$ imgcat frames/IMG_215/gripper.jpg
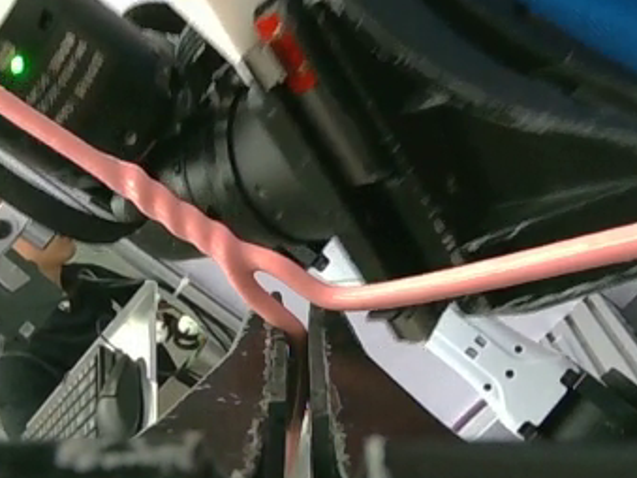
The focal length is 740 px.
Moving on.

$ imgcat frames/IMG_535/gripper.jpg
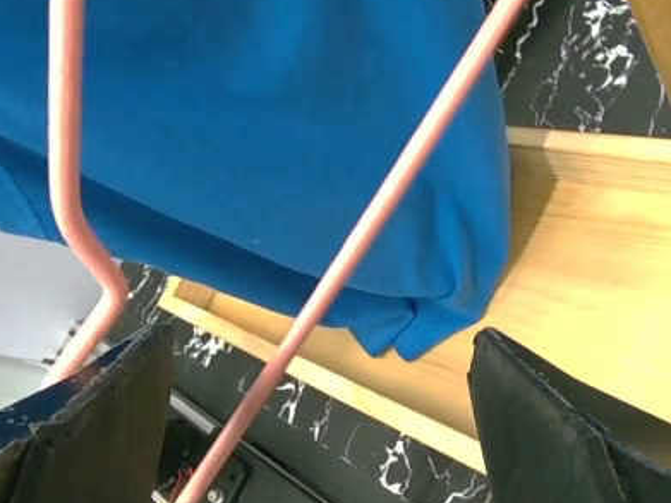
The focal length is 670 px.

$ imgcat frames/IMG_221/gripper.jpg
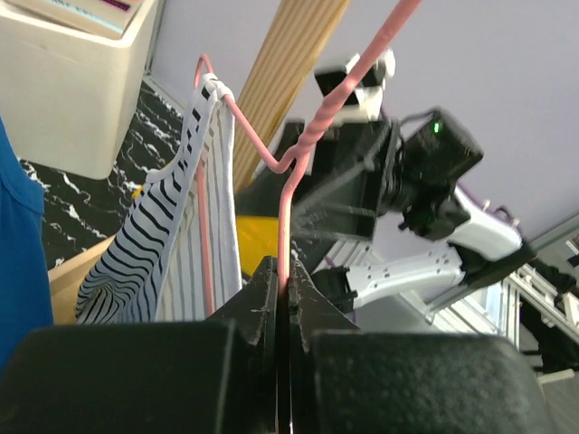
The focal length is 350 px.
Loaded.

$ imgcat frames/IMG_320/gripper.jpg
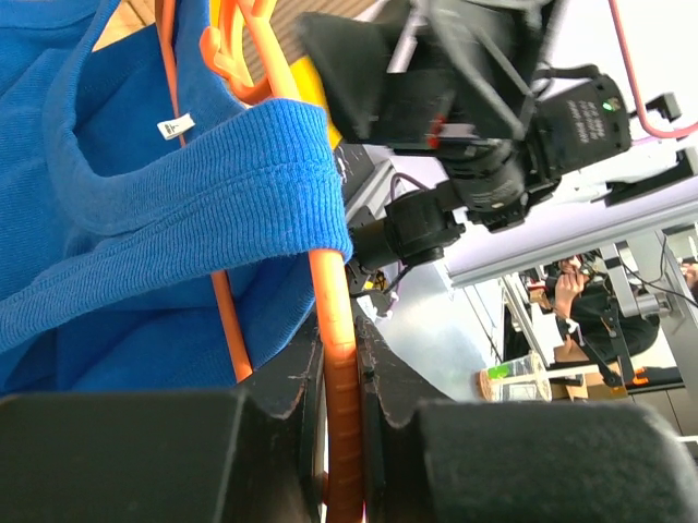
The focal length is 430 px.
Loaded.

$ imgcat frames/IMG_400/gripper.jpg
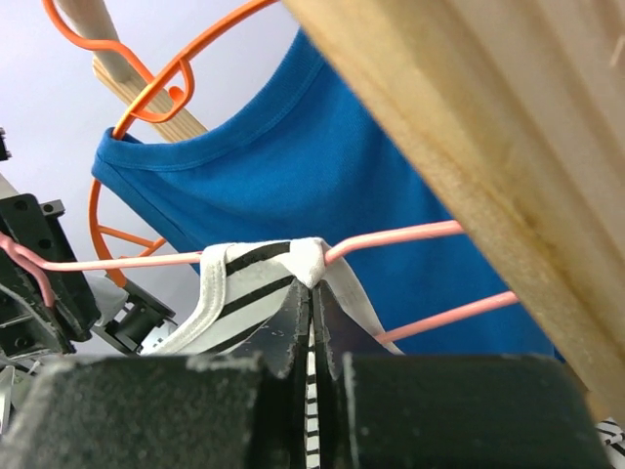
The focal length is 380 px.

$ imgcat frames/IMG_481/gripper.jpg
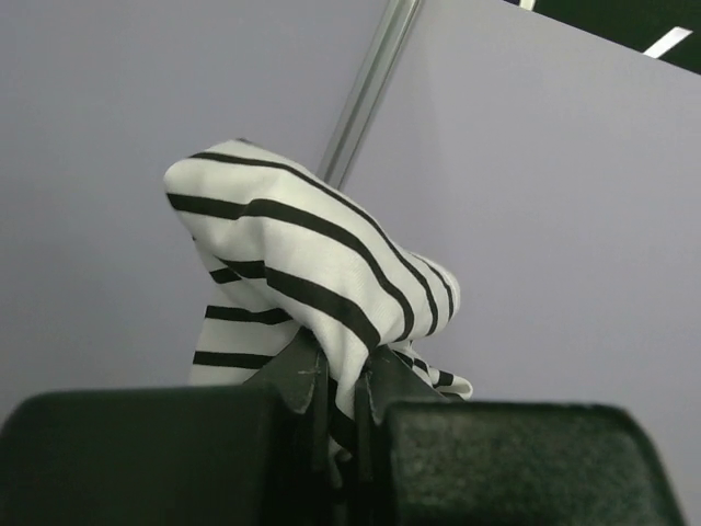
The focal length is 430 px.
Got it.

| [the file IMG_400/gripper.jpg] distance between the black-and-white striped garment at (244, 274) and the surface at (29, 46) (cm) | 73 |
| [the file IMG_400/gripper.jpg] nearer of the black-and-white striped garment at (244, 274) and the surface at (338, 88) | black-and-white striped garment at (244, 274) |
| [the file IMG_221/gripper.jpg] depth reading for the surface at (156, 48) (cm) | 96 |
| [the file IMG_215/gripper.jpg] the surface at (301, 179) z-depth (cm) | 19 |
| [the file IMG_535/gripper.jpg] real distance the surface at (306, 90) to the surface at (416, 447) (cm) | 27 |
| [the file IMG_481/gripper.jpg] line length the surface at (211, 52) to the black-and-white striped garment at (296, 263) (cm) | 42 |
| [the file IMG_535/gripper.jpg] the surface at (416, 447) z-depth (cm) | 50 |
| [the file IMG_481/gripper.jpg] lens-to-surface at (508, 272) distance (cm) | 52 |
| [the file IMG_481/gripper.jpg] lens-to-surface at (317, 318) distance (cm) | 10 |
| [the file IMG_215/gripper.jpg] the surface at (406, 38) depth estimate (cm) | 17 |
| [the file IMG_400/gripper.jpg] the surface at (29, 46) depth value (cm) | 63 |
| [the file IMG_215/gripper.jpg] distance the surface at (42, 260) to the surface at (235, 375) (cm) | 85 |
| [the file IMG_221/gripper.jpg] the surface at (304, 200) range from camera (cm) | 26 |
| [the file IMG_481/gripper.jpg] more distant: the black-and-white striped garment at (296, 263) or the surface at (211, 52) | surface at (211, 52) |
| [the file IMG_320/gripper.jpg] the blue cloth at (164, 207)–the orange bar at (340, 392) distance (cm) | 9 |
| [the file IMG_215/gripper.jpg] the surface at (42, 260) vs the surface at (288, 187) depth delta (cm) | 68 |
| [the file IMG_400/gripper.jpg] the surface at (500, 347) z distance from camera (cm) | 35 |
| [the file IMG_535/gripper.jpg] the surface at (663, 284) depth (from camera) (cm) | 44 |
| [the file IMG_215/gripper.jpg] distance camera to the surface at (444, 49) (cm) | 17 |
